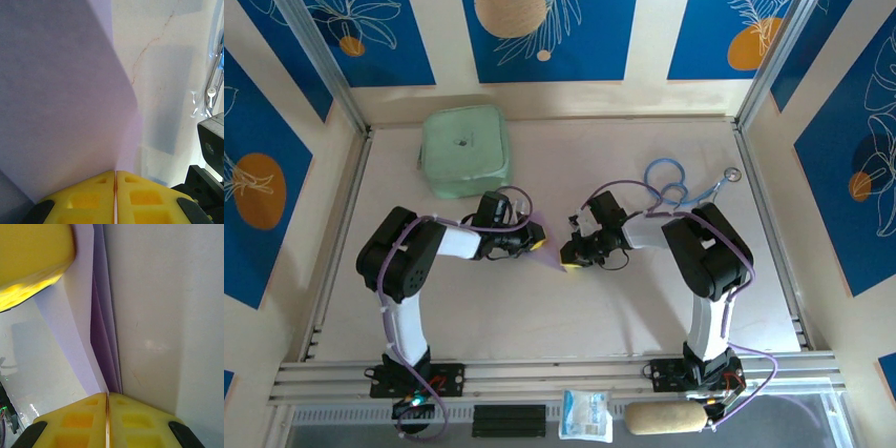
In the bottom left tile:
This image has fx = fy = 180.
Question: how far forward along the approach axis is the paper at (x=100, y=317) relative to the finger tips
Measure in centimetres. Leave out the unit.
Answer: 1.1

